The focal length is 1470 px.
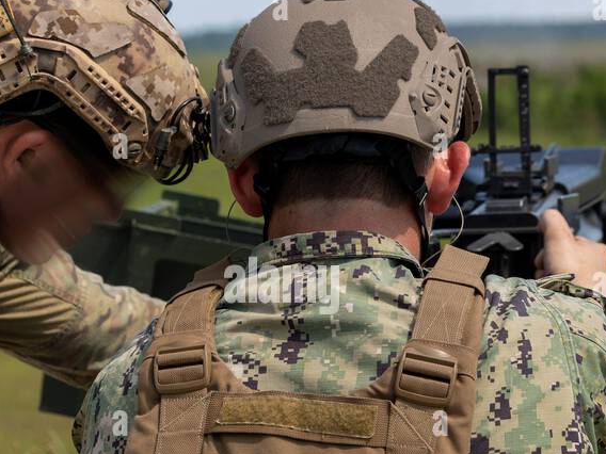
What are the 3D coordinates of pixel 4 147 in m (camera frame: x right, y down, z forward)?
(-0.69, -0.18, 3.41)

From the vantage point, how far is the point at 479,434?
2.56 metres

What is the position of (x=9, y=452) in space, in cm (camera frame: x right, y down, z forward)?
(-266, 204, 1313)

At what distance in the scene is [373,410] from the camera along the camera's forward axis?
2.48 metres

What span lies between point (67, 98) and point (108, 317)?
107cm

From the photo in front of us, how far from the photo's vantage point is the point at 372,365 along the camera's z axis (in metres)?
2.58

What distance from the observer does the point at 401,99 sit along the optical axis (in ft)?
9.00

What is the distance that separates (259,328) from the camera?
2674 millimetres

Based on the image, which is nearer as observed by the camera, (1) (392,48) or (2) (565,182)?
(1) (392,48)

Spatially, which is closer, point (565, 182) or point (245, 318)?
point (245, 318)

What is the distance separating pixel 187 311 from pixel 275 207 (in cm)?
28

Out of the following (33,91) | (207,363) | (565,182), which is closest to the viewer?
(207,363)

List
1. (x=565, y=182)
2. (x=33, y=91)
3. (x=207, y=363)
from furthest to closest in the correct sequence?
1. (x=565, y=182)
2. (x=33, y=91)
3. (x=207, y=363)

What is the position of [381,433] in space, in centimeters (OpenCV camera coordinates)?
(13, 35, 248)

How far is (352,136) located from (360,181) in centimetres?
9

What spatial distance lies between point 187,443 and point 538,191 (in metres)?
1.58

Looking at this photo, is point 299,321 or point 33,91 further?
point 33,91

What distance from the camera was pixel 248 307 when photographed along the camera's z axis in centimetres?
271

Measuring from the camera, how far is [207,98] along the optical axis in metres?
3.62

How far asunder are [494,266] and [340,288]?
3.52 ft

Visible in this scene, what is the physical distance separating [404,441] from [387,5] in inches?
34.3

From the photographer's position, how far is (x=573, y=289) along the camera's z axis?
113 inches

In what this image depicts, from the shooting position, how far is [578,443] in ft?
8.59
